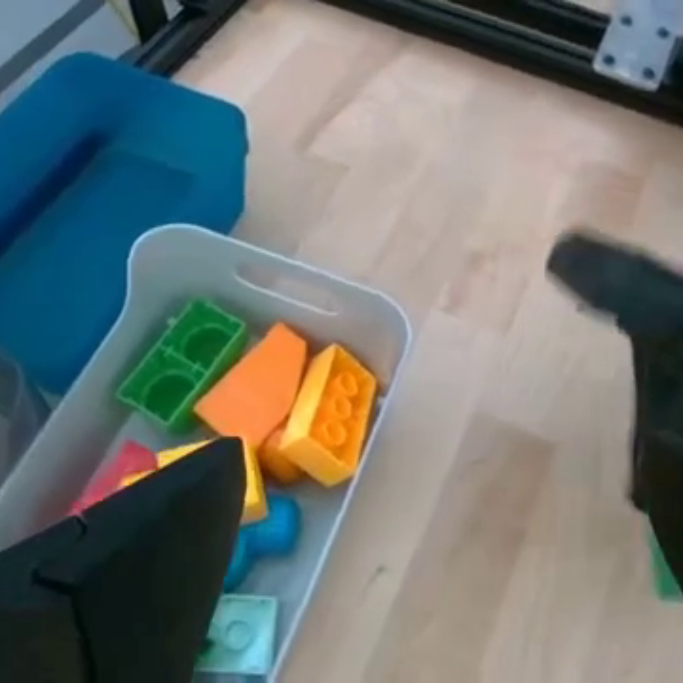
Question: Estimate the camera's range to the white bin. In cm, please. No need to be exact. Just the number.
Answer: 29

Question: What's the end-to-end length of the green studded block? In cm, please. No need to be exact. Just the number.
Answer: 6

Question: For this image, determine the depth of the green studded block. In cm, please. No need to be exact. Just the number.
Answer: 30

